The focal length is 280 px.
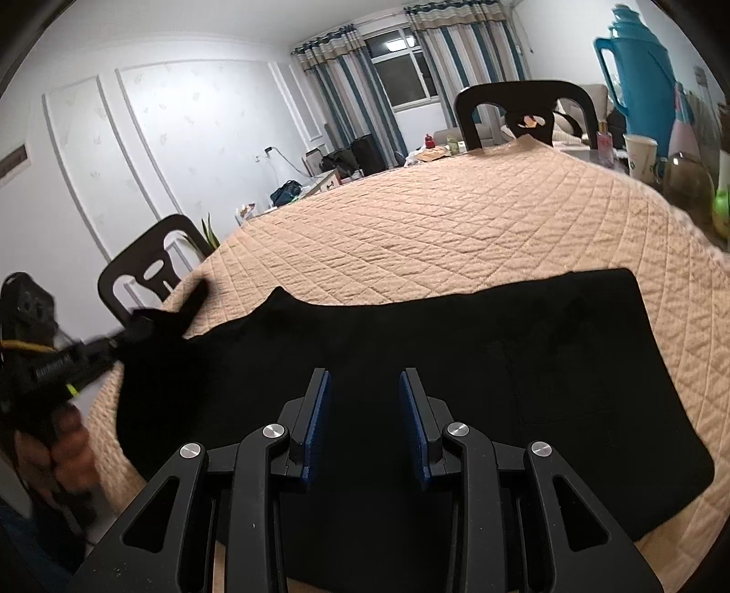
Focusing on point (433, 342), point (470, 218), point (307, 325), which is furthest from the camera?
point (470, 218)

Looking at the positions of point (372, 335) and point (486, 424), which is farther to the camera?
point (372, 335)

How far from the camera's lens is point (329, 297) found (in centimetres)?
29.6

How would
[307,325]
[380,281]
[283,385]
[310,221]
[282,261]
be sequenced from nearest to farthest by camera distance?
1. [283,385]
2. [307,325]
3. [380,281]
4. [282,261]
5. [310,221]

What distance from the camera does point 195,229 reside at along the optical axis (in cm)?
78.5

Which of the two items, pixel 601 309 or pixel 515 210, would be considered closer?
pixel 601 309

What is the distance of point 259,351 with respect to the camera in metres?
0.239

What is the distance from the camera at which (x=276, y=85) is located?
2641mm

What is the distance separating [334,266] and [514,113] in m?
0.621

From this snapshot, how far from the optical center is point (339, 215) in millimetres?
500

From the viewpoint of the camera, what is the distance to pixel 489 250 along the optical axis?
0.258m

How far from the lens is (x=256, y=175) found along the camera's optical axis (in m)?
2.317

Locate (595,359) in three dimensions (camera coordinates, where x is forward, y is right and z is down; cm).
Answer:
(11.0, 12.4, 2.8)

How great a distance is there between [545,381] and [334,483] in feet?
0.399

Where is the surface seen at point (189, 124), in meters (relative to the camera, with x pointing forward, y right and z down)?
(1.552, -1.367, -1.440)

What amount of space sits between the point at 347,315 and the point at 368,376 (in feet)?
0.213

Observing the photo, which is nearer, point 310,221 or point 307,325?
point 307,325

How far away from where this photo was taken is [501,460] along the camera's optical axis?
0.066 m

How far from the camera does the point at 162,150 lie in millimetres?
1357

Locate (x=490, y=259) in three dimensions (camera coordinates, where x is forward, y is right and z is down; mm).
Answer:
(247, 122, -45)

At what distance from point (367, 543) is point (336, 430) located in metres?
0.071

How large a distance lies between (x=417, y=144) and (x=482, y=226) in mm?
4176

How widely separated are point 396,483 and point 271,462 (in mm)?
75
